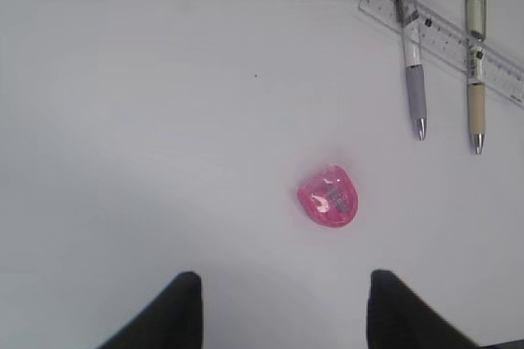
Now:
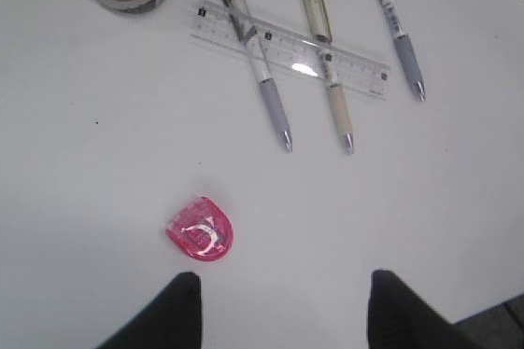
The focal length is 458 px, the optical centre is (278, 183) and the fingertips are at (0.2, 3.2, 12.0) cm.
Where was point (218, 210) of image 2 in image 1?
[348, 181]
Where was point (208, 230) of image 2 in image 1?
[336, 199]
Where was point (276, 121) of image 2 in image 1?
[415, 107]
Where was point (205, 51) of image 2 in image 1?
[366, 26]
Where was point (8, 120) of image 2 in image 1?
[184, 63]
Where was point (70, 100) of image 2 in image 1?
[239, 51]
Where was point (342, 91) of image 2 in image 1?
[484, 91]
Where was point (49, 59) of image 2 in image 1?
[229, 9]
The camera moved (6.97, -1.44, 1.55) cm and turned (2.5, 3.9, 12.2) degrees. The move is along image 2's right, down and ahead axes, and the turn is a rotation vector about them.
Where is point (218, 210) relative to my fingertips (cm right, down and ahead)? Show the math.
Same point in image 1: (348, 181)
Lens distortion: small
With the camera's turn undone = (348, 181) rotated by (-2.5, -3.9, -12.2) degrees = (317, 189)
Disparity in x = 317 - 218 = 99 px
Pixels from centre = 317 - 278 = 39 px
Depth = (focal length * move right - pixels from centre * move ahead) / disparity = (458 * 6.97 - 39 * 1.55) / 99 = (3192.26 - 60.45) / 99 = 3131.81 / 99 = 31.6 cm
Right of the camera = (x - centre x) * depth / focal length = (218 - 278) * 31.6 / 458 = -4.1 cm
Down from the camera = (y - centre y) * depth / focal length = (210 - 183) * 31.6 / 458 = 1.9 cm
Offset = (right, down, depth) - fingertips = (-4.1, 1.9, 31.6) - (0.2, 3.2, 12.0) = (-4.3, -1.3, 19.6) cm
Between the fingers? no
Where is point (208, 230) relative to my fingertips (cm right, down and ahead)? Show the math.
Same point in image 1: (336, 199)
Lens distortion: small
With the camera's turn undone = (336, 199) rotated by (-2.5, -3.9, -12.2) degrees = (309, 209)
Disparity in x = 309 - 208 = 101 px
Pixels from centre = 309 - 278 = 31 px
Depth = (focal length * move right - pixels from centre * move ahead) / disparity = (458 * 6.97 - 31 * 1.55) / 101 = (3192.26 - 48.05) / 101 = 3144.21 / 101 = 31.1 cm
Right of the camera = (x - centre x) * depth / focal length = (208 - 278) * 31.1 / 458 = -4.8 cm
Down from the camera = (y - centre y) * depth / focal length = (230 - 183) * 31.1 / 458 = 3.2 cm
Offset = (right, down, depth) - fingertips = (-4.8, 3.2, 31.1) - (0.2, 3.2, 12.0) = (-5.0, 0.0, 19.1) cm
Between the fingers? no
